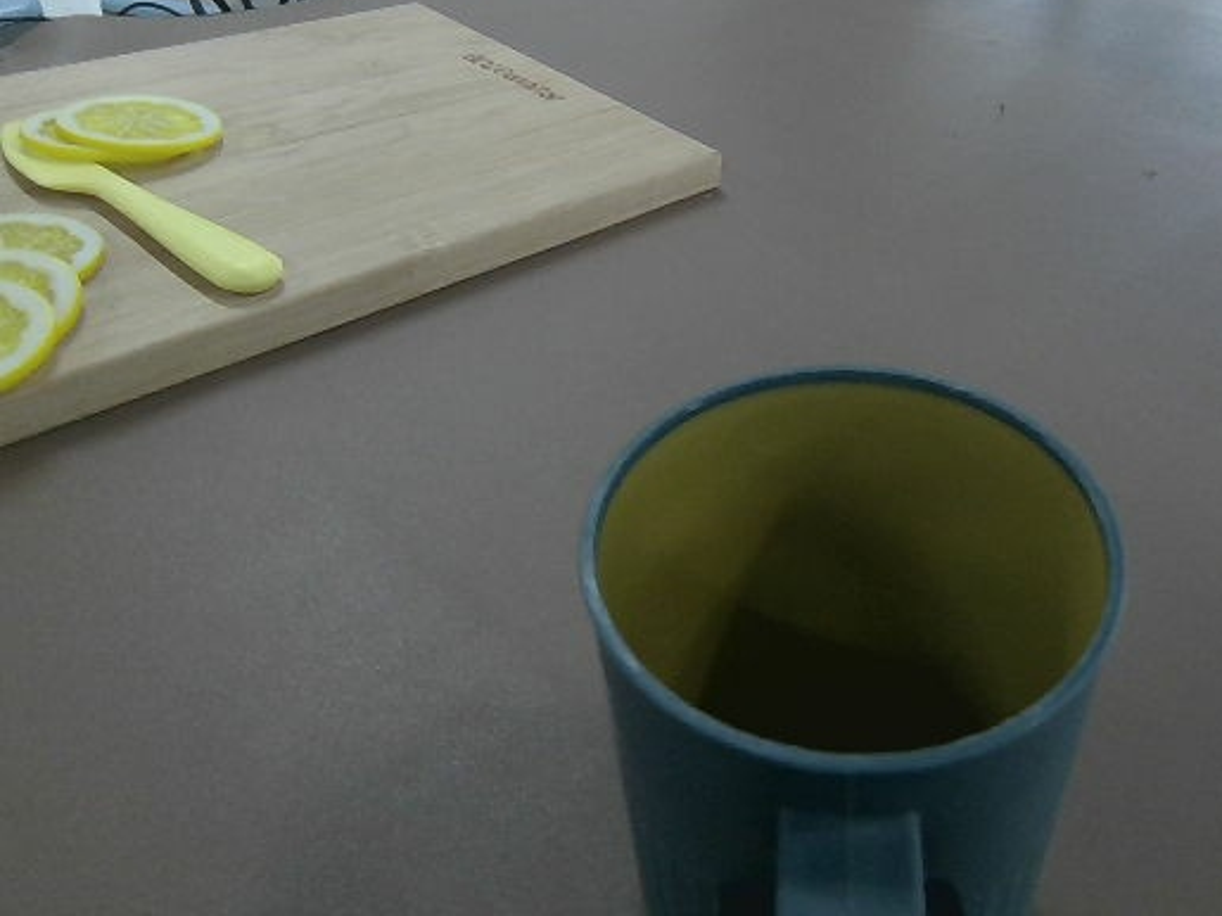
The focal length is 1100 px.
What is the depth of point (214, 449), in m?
0.32
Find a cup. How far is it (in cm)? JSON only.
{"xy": [824, 762], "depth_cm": 13.3}
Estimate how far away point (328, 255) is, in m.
0.38
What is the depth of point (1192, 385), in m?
0.39
